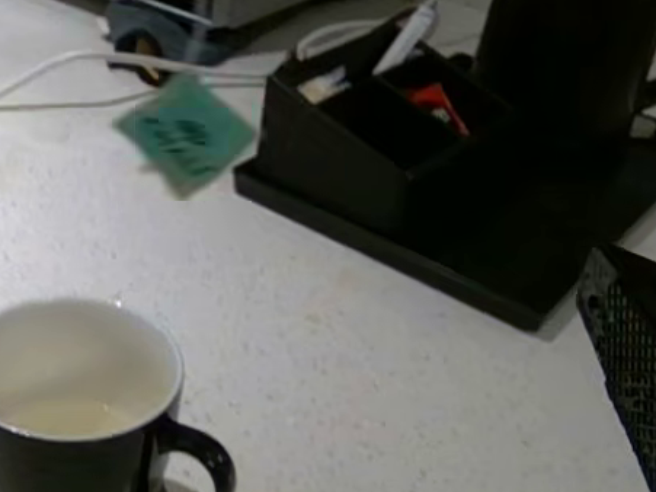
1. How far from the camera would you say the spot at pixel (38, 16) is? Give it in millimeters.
889 mm from the camera.
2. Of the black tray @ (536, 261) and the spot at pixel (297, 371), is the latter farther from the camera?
No.
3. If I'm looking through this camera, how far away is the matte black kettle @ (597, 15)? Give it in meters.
0.686 m from the camera.
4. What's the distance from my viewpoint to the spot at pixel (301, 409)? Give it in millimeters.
It's 505 mm away.
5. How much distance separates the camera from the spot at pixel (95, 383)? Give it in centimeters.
39.5 cm, roughly.
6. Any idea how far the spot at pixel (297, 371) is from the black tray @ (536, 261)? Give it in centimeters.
Close to 18.7 cm.
